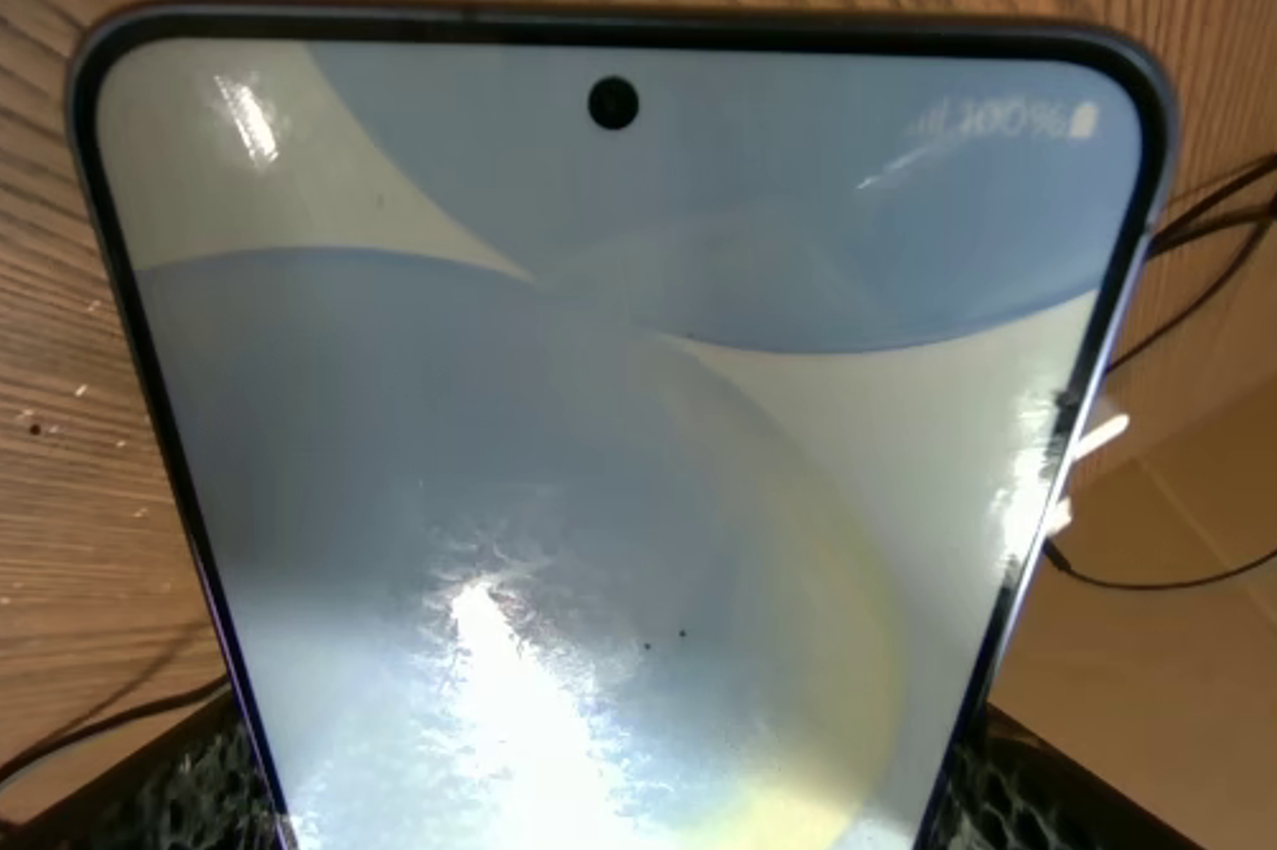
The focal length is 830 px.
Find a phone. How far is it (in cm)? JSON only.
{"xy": [621, 293], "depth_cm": 6.3}
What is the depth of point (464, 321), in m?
0.064
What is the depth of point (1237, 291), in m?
0.471
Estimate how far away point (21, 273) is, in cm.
12.9
